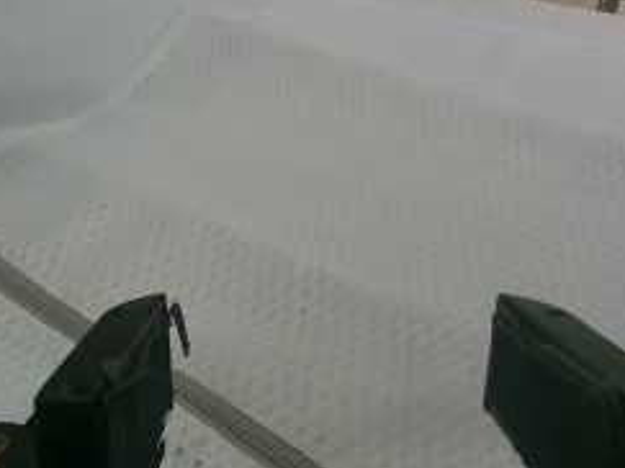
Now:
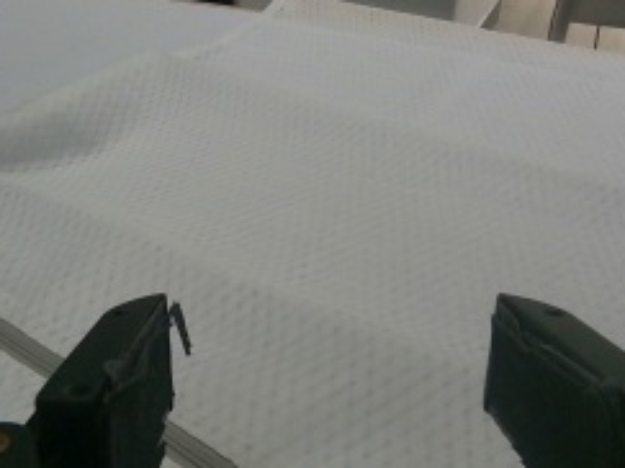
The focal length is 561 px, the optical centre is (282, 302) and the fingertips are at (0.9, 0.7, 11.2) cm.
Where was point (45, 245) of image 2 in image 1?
[100, 224]
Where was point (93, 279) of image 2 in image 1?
[150, 259]
